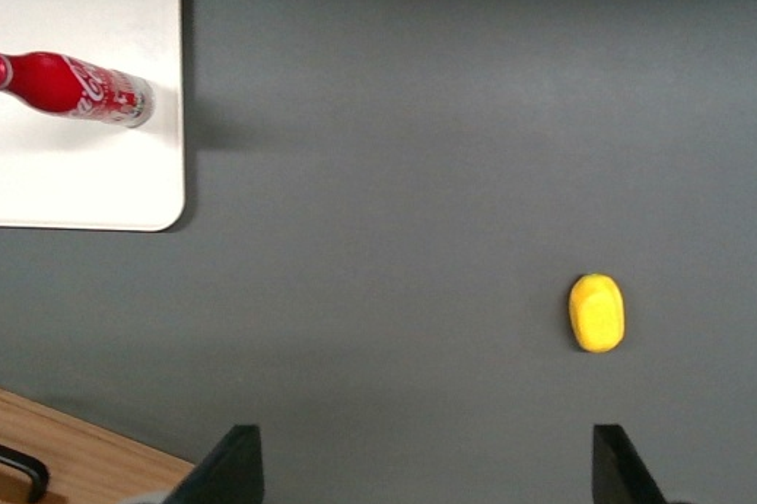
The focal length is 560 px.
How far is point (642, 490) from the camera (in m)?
0.107
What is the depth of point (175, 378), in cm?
59.8
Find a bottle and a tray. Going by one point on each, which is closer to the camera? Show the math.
Bottle: pixel (70, 88), depth ≈ 45.1 cm
Tray: pixel (70, 184), depth ≈ 57.3 cm
Compare the depths: 45.1 < 57.3
Closer: bottle
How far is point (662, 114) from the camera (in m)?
0.567
